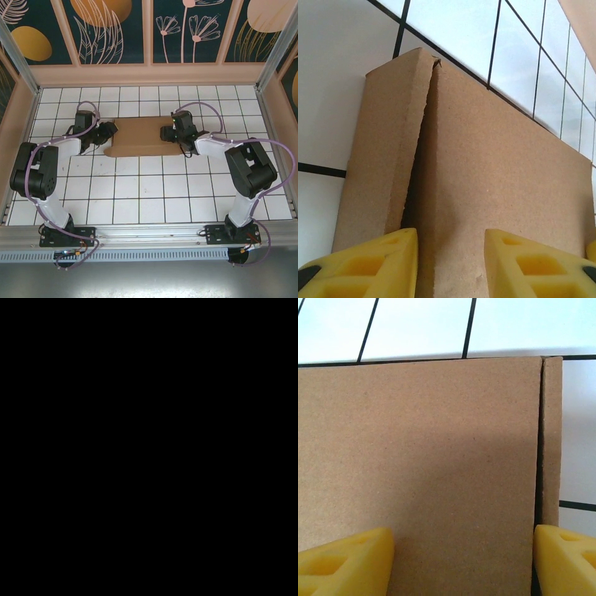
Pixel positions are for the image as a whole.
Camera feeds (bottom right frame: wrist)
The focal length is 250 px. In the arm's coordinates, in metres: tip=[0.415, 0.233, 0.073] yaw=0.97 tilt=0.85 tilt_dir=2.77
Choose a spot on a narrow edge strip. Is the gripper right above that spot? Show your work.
Narrow edge strip: at (551, 434)
Where the gripper would land: (463, 540)
Offset right in the image ≈ 0.038 m
Offset up in the image ≈ 0.042 m
Image right, in the arm's axes = (cos(yaw), sin(yaw)) = (cos(0.97), sin(0.97)) = (0.565, 0.825)
Image up, in the arm's axes = (-sin(yaw), cos(yaw)) = (-0.825, 0.565)
Move = offset right * image right + offset up * image up = 0.038 * (0.565, 0.825) + 0.042 * (-0.825, 0.565) = (-0.013, 0.055) m
Goal = tip + move = (0.415, 0.233) + (-0.013, 0.055) = (0.402, 0.288) m
Length of the move = sqrt((-0.013)^2 + 0.055^2) = 0.057 m
Lined up (within 0.02 m)? 0.057 >= 0.02, so no
